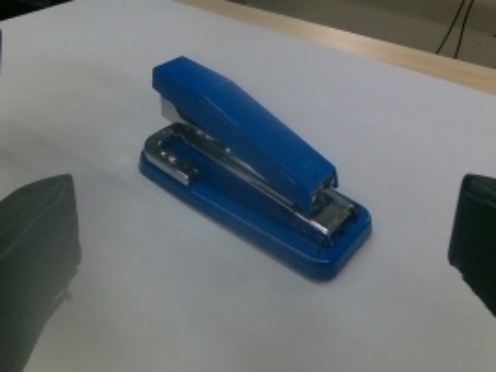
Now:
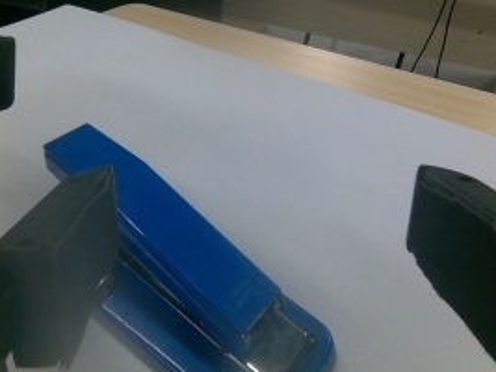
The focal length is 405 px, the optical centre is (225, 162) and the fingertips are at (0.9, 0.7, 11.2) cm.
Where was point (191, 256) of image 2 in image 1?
[272, 142]
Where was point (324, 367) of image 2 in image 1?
[363, 231]
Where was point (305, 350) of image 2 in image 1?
[351, 217]
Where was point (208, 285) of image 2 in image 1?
[285, 161]
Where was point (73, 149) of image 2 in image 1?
[176, 71]
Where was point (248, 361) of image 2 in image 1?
[311, 218]
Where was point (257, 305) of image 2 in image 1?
[320, 176]
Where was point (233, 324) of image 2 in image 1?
[304, 185]
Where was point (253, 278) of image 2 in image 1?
[317, 159]
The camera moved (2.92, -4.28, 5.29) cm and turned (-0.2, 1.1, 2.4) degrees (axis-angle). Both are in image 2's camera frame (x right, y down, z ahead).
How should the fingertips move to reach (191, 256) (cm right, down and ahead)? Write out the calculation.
In image 1: (272, 142)
Lens distortion: small
With the camera's turn undone = (272, 142) rotated by (0.2, -1.1, -2.4) degrees = (263, 139)
Parallax in y = 139 - 256 = -117 px
Pixels from centre = 139 - 162 = -23 px
Depth = (focal length * move down - pixels from centre * move ahead) / parallax = (405 * (-4.28) - (-23) * 5.29) / (-117) = (-1733.4 - (-121.67)) / (-117) = -1611.73 / (-117) = 13.8 cm
Right of the camera = (x - centre x) * depth / focal length = (191 - 225) * 13.8 / 405 = -1.2 cm
Down from the camera = (y - centre y) * depth / focal length = (256 - 162) * 13.8 / 405 = 3.2 cm
Offset = (right, down, depth) - fingertips = (-1.2, 3.2, 13.8) - (0.9, 0.7, 11.2) = (-2.1, 2.5, 2.6) cm
Would the fingertips close on that exact spot? no
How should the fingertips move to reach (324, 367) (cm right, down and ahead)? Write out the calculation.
In image 1: (363, 231)
Lens distortion: small
With the camera's turn undone = (363, 231) rotated by (0.2, -1.1, -2.4) degrees = (357, 223)
Parallax in y = 223 - 367 = -144 px
Pixels from centre = 223 - 162 = 61 px
Depth = (focal length * move down - pixels from centre * move ahead) / parallax = (405 * (-4.28) - 61 * 5.29) / (-144) = (-1733.4 - 322.69) / (-144) = -2056.09 / (-144) = 14.3 cm
Right of the camera = (x - centre x) * depth / focal length = (324 - 225) * 14.3 / 405 = 3.5 cm
Down from the camera = (y - centre y) * depth / focal length = (367 - 162) * 14.3 / 405 = 7.2 cm
Offset = (right, down, depth) - fingertips = (3.5, 7.2, 14.3) - (0.9, 0.7, 11.2) = (2.6, 6.5, 3.1) cm
Would the fingertips close on that exact spot? no
